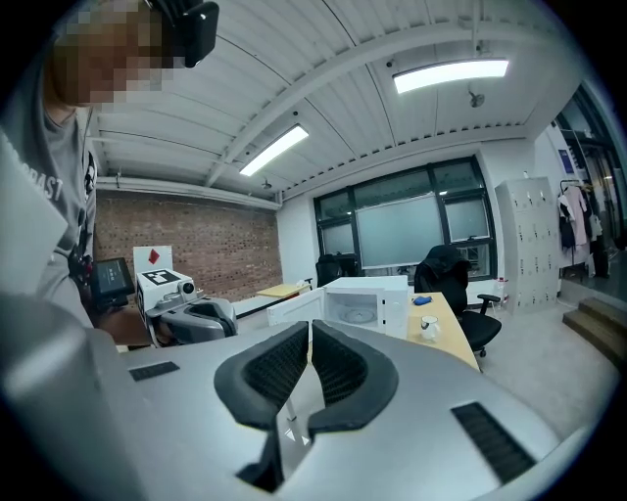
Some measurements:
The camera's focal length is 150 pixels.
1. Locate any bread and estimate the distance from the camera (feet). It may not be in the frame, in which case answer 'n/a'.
n/a
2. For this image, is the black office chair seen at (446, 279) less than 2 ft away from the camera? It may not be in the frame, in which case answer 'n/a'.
Nope.
